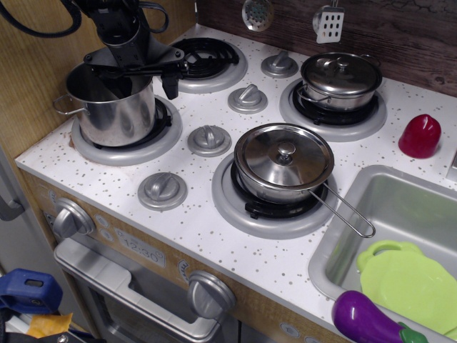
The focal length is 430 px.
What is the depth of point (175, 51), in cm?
43.4
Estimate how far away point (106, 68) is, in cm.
44.8
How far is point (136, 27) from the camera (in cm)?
39.2
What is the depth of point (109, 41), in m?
0.389
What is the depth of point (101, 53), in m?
0.441
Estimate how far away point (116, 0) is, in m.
0.362
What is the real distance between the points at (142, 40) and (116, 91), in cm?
7.8
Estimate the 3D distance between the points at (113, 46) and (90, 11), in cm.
3.8
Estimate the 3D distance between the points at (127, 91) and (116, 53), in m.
0.081
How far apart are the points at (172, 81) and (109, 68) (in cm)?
6.6
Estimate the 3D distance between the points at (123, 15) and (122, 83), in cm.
11.8
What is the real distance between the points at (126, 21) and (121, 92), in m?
0.113
